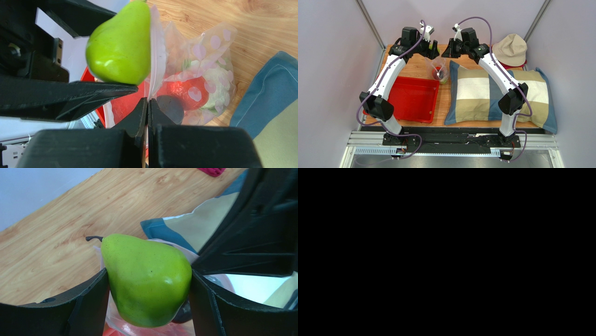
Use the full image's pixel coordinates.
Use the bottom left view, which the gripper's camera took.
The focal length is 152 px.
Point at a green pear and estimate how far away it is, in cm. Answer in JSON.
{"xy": [147, 280], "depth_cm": 10.8}
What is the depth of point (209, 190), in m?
0.537
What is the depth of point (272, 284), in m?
0.329
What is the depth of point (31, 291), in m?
0.401
